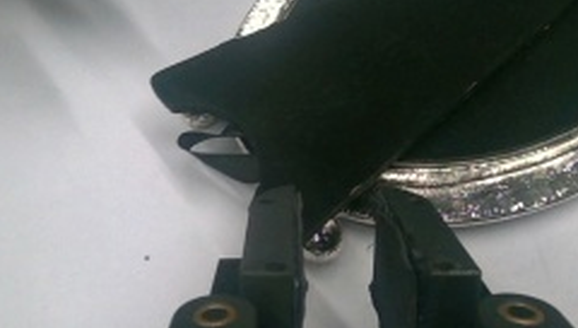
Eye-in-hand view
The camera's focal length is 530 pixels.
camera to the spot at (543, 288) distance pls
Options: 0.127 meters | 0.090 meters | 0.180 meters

0.127 meters

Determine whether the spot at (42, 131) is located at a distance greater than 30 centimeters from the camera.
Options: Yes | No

No

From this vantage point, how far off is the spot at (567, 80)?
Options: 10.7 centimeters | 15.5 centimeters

15.5 centimeters

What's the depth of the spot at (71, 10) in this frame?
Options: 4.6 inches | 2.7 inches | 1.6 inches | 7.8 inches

7.8 inches

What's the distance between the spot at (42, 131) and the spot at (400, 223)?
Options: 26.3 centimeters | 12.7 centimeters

12.7 centimeters

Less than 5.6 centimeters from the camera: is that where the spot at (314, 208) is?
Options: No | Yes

No

